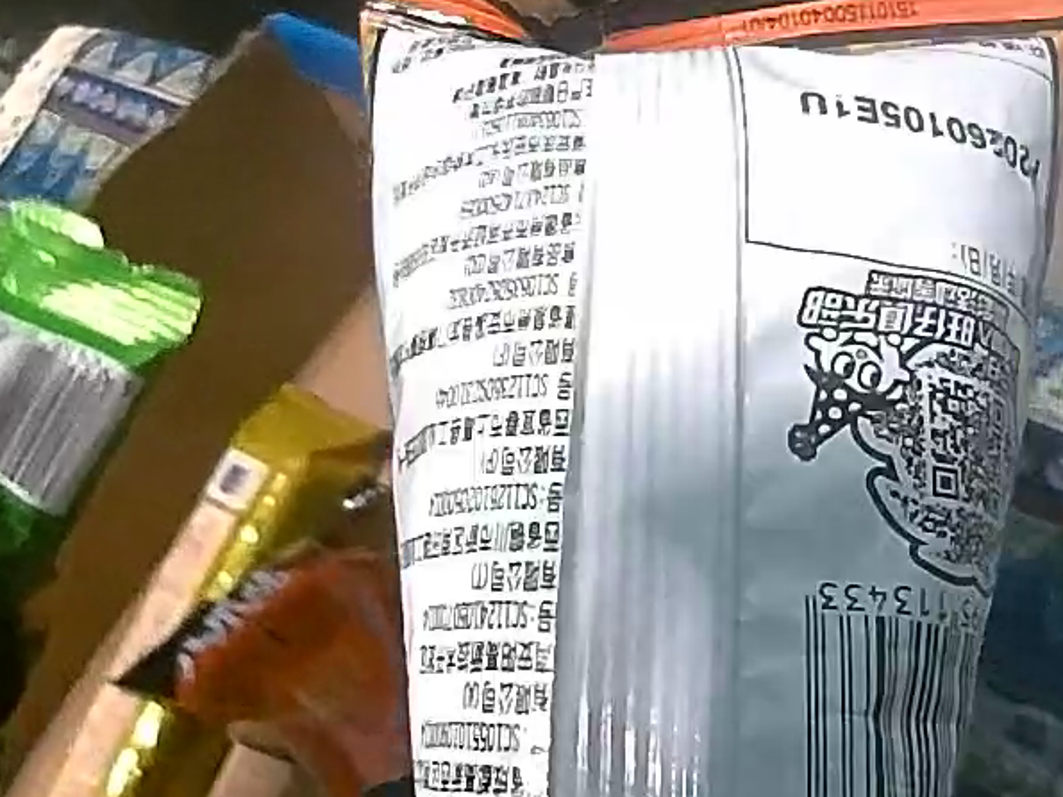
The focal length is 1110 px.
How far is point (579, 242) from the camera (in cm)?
9.0
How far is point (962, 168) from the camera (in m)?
0.093
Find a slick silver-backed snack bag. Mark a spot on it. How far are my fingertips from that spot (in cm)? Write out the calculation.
Where the fingertips would meet: pixel (696, 729), depth ≈ 12.9 cm
Slick silver-backed snack bag: pixel (713, 554), depth ≈ 8.4 cm
Ahead = object depth - fingertip depth = 8.4 - 12.9 = -4.5 cm
Right of the fingertips ≈ 0.1 cm
Down from the fingertips ≈ -2.7 cm
Distance = √(ahead² + right² + down²) = √((-4.5)² + 0.1² + (-2.7)²) = 5.2 cm
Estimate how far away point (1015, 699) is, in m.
0.252
